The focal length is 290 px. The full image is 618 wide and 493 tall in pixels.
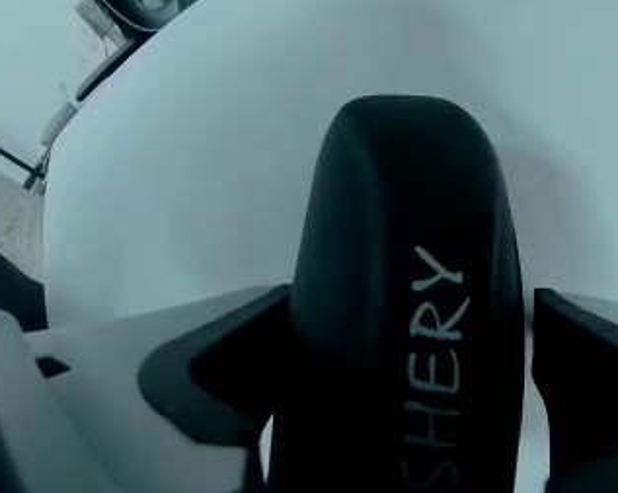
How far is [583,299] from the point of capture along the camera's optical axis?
9.0cm

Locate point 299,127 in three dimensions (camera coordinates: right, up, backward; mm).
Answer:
(-8, 68, -168)

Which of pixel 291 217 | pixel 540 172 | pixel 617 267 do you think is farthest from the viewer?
pixel 291 217

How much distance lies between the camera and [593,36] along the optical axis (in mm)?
90

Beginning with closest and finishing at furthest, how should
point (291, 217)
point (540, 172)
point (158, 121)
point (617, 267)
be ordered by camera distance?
1. point (617, 267)
2. point (540, 172)
3. point (291, 217)
4. point (158, 121)

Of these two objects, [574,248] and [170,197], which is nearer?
[574,248]

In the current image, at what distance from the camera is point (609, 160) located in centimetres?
8.6

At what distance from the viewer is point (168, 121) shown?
227mm

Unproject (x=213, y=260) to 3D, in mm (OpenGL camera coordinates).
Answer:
(-51, -8, -169)

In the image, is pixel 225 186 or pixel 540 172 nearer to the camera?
pixel 540 172

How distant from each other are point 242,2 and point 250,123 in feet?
0.59

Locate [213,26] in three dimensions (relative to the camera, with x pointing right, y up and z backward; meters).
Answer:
(-0.113, 0.208, -0.254)

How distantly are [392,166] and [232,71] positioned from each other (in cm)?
18.7

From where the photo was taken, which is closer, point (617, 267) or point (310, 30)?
point (617, 267)

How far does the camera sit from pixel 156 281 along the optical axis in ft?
0.61

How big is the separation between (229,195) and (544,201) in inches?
6.53

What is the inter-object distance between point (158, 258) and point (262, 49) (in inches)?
6.57

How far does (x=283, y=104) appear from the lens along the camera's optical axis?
17.9 centimetres

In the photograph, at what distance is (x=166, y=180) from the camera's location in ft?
0.68

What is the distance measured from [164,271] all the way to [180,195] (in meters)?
0.05

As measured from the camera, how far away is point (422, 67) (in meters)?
0.14

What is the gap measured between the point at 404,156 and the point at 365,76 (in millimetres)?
100

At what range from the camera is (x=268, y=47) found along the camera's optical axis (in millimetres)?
205
